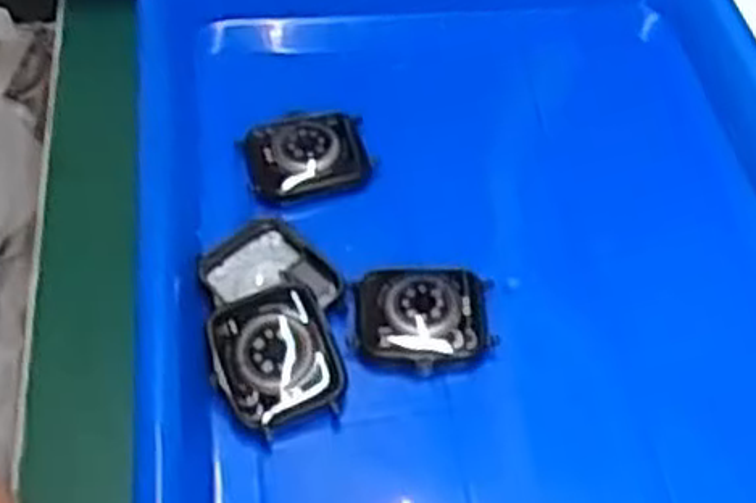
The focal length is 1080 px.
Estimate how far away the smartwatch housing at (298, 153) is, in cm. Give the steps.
Edge pixels: (245, 167), (365, 145)
Real size ~ 4.6 cm
Size in the image = sqrt((365 - 245)**2 + (167 - 145)**2) = 122 px
Depth = focal length * real size / size in the image = 1080 * 4.6 / 122 = 40.7 cm
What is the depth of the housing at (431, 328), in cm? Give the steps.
Edge pixels: (354, 321), (489, 321)
Real size ~ 4.5 cm
Size in the image = 489 - 354 = 135 px
Depth = focal length * real size / size in the image = 1080 * 4.5 / 135 = 36.0 cm
